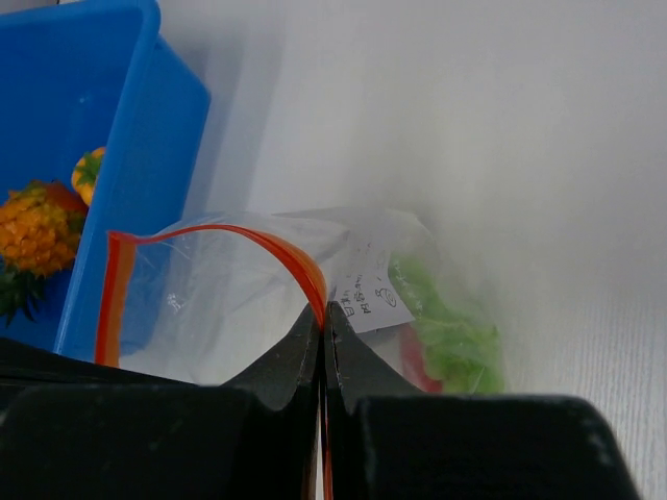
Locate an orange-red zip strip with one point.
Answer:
[296, 263]

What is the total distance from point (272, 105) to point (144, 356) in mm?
325

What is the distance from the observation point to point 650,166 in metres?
0.309

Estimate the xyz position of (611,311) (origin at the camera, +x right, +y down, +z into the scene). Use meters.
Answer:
(0.207, 0.044, 0.301)

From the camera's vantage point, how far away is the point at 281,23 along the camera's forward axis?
0.484 meters

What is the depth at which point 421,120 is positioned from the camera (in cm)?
39.0

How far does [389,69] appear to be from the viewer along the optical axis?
41.5 centimetres

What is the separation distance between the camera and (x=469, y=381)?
0.320m

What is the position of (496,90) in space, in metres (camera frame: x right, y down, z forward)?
(0.148, -0.148, 0.367)

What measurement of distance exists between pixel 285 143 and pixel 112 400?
0.437 m

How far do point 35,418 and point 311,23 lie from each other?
51.6 cm

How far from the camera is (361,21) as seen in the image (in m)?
0.440

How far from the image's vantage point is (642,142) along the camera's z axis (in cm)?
31.4

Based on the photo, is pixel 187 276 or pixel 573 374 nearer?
pixel 573 374

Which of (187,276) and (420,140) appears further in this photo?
(187,276)

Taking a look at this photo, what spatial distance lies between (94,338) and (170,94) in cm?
25.8

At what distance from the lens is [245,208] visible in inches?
17.77

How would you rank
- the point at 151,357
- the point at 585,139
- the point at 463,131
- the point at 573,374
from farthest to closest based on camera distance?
the point at 151,357, the point at 463,131, the point at 585,139, the point at 573,374
